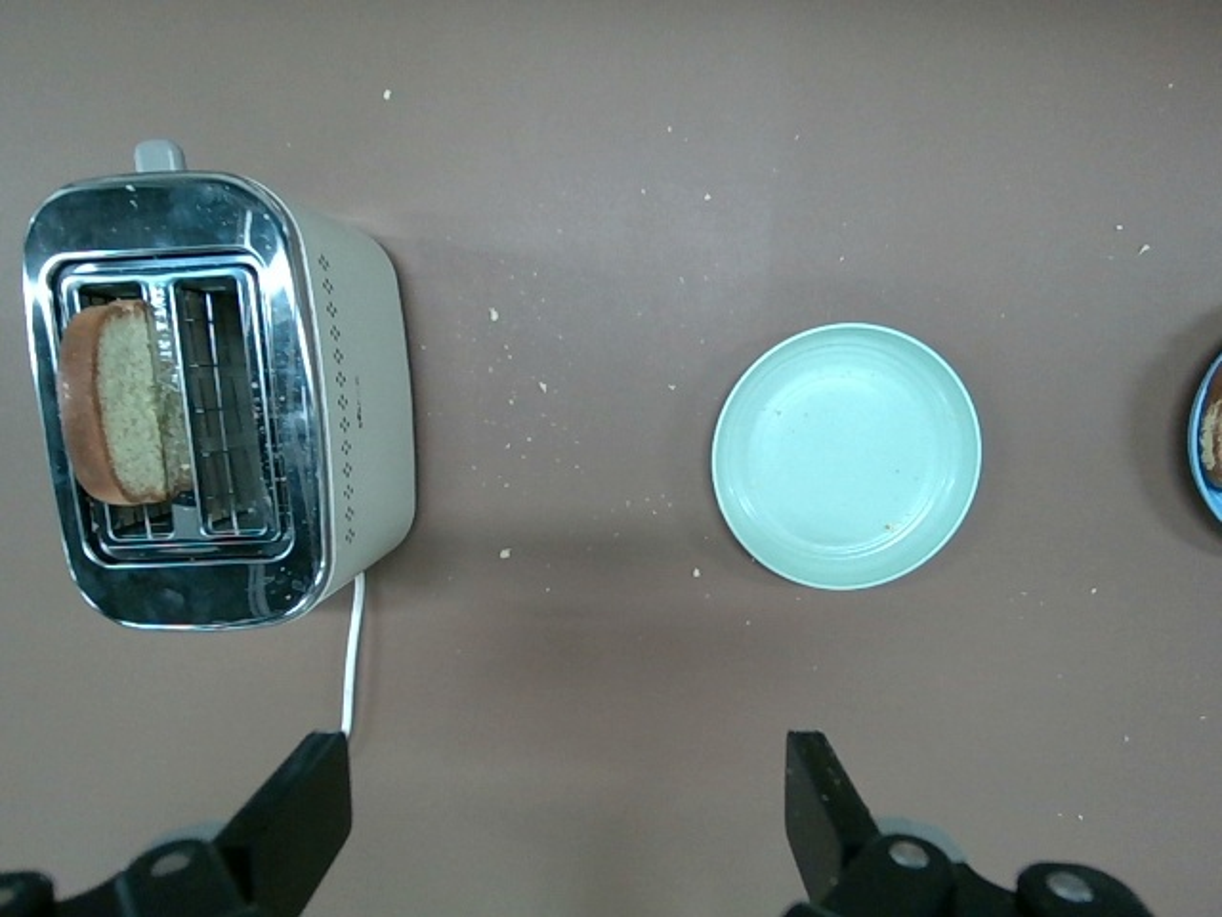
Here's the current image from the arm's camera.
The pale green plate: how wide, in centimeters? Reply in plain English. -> The physical width of the pale green plate comes out to 19.9 cm.
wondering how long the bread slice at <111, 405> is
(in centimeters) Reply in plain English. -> The longest measurement of the bread slice at <111, 405> is around 9.9 cm.
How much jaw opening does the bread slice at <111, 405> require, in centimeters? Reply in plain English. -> The bread slice at <111, 405> measures 4.8 cm across.
